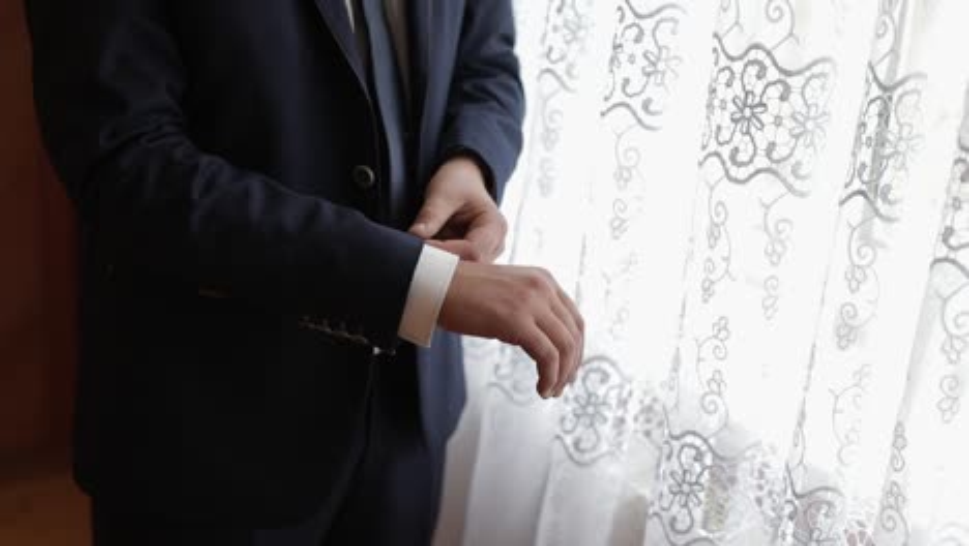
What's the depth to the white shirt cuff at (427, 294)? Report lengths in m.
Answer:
1.285 m
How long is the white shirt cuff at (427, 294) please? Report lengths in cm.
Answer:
8.3 cm
